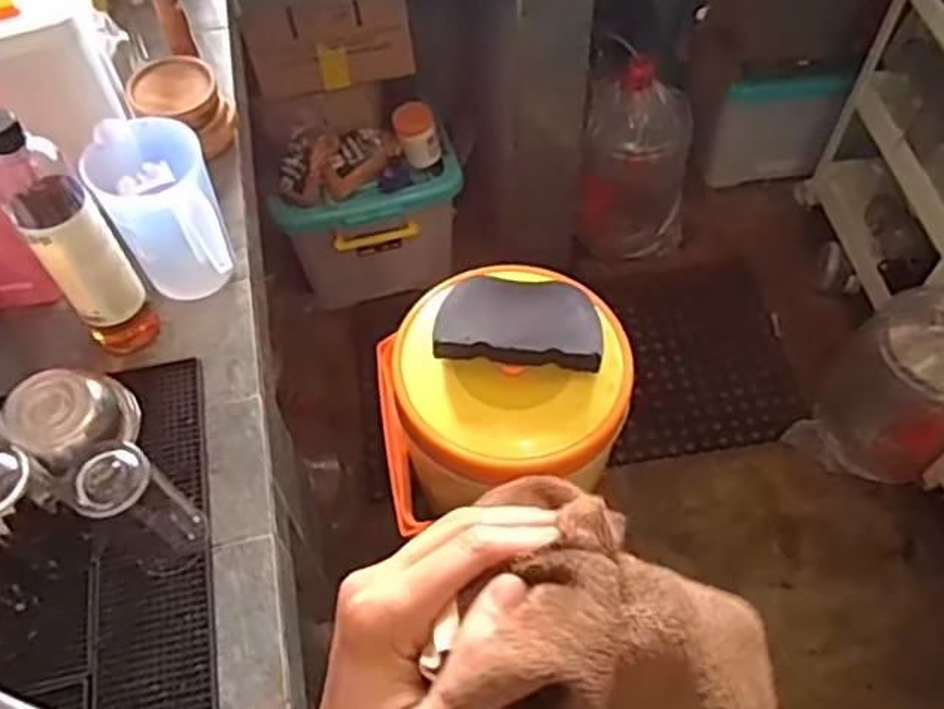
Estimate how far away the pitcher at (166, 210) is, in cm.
85.9
